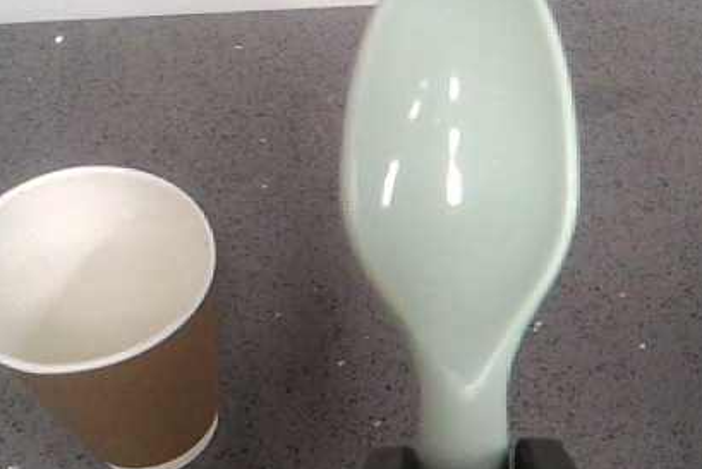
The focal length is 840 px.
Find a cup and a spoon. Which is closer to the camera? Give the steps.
Cup: at (93, 316), depth ≈ 35.0 cm
Spoon: at (460, 205), depth ≈ 12.1 cm
Compare the depths: 12.1 < 35.0
Closer: spoon
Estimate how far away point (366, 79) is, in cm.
12.0
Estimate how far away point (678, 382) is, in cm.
44.7
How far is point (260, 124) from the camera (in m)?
0.52
